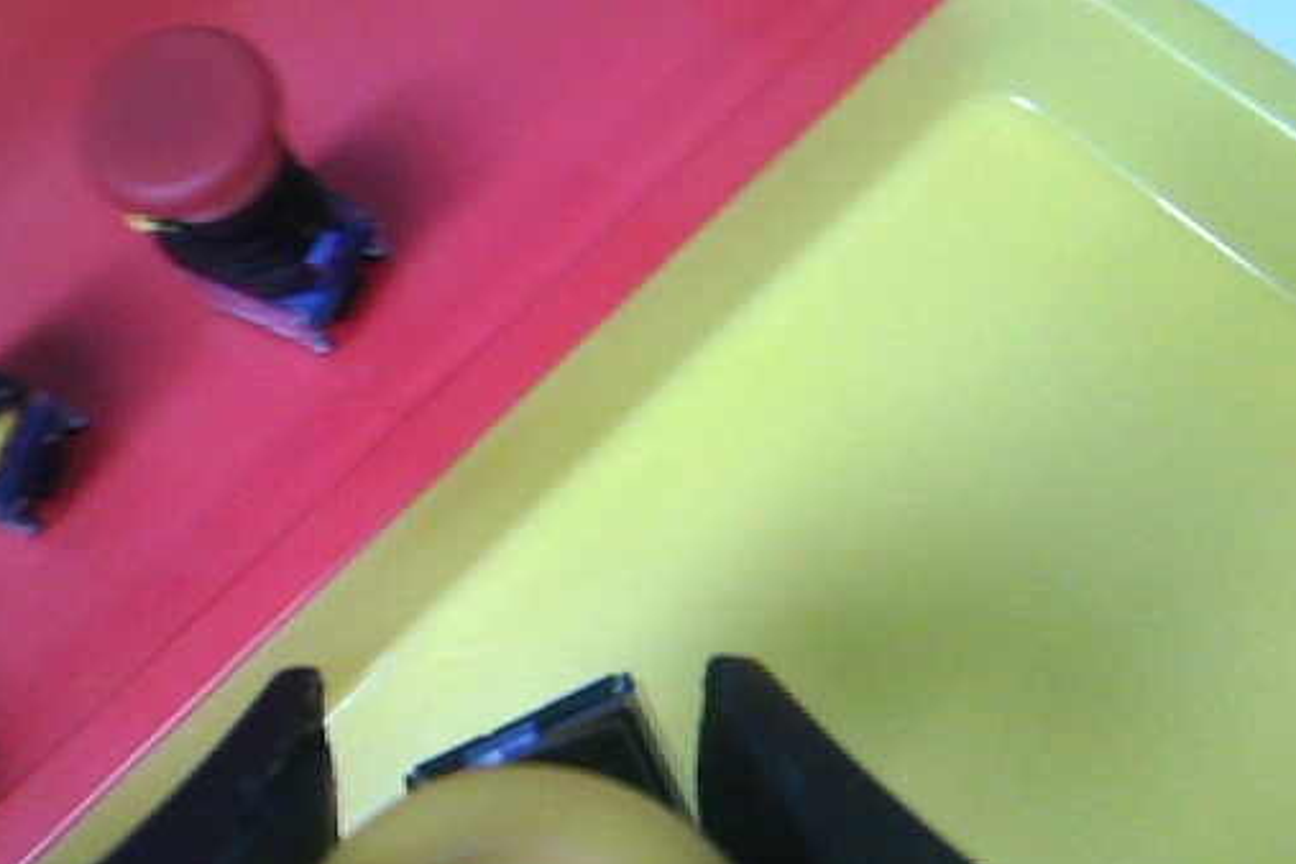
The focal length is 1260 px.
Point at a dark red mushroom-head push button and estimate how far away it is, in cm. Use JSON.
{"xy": [187, 152], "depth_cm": 22.8}
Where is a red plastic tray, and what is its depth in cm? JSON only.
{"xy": [545, 39], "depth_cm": 31.4}
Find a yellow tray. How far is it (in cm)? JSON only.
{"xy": [959, 435], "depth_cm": 26.9}
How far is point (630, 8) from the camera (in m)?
0.314
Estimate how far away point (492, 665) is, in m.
0.268
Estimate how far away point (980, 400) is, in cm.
27.1
